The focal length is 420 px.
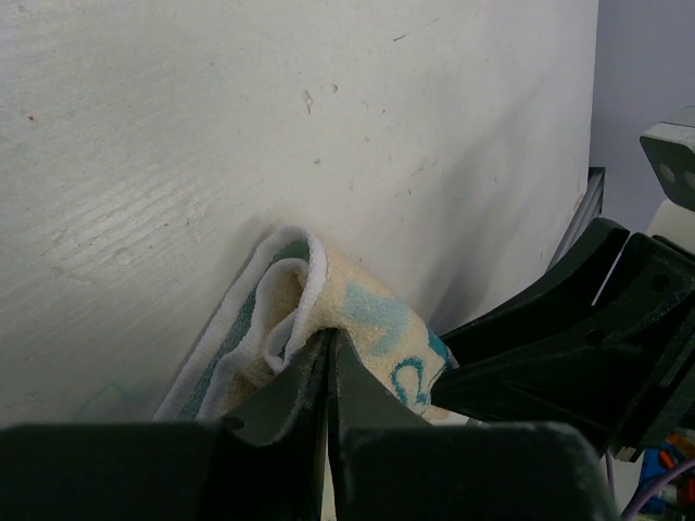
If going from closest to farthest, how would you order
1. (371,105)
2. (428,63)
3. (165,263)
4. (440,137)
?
(165,263) → (371,105) → (428,63) → (440,137)

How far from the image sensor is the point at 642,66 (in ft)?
1.634

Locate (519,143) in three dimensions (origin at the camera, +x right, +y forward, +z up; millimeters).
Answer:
(124, 316, 90)

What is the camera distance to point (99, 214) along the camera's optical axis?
0.316 feet

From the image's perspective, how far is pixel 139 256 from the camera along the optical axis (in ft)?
0.346

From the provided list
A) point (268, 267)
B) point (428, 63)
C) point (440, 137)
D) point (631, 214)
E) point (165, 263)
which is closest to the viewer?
point (165, 263)

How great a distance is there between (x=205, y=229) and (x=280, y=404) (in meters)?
0.059

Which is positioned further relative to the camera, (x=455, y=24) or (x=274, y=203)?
(x=455, y=24)

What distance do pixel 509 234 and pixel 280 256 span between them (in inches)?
9.61

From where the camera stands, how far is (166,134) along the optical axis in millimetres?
106

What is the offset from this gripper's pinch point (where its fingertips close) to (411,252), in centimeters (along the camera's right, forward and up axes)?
(3.6, 6.5, 3.0)

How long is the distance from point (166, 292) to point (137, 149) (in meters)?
0.037

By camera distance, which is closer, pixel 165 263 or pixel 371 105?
pixel 165 263

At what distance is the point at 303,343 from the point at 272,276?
0.023 m

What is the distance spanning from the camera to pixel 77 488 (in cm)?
3.0

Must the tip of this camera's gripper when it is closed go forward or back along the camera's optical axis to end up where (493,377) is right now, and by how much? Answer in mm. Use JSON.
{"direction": "forward", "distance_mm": 47}

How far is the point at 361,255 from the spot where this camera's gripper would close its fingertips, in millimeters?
44

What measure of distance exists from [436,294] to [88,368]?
18.2cm

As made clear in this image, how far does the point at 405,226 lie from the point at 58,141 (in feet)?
0.479

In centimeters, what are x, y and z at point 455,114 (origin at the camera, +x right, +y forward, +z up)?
(5.4, 22.8, 8.1)

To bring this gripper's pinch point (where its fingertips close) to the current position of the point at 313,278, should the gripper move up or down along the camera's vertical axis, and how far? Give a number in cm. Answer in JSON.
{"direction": "up", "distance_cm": 2.0}

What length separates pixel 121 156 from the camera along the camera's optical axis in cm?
9.8

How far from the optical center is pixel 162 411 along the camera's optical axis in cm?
11.6

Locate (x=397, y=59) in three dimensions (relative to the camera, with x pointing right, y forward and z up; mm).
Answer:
(18, 178, 87)

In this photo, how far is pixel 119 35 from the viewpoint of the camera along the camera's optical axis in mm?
94

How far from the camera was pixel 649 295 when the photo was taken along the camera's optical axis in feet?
0.550

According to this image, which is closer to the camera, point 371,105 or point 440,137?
point 371,105
